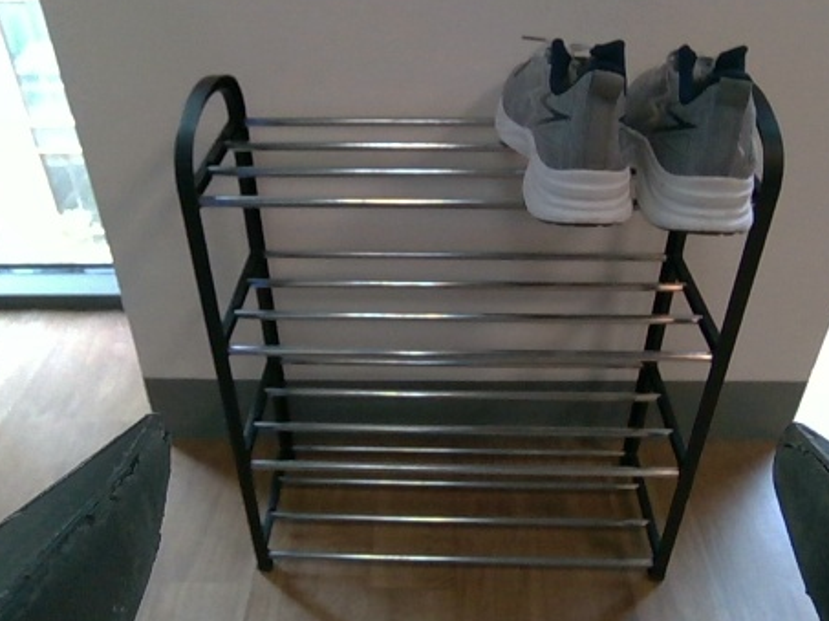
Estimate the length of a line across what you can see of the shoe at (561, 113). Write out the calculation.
Physical size ≈ 14.0 cm
Endpoints: (557, 40), (567, 222)
Apparent size = sqrt((567 - 557)^2 + (222 - 40)^2) = 182 px
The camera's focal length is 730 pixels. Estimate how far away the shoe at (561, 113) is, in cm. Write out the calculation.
Distance = focal length * physical size / apparent size = 730 * 14.0 / 182 = 56.2 cm
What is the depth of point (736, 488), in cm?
102.5
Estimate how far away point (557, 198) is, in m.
0.541
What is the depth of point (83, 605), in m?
0.078
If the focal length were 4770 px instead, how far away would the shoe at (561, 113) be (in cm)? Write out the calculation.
Distance = focal length * physical size / apparent size = 4770 * 14.0 / 182 = 366.9 cm
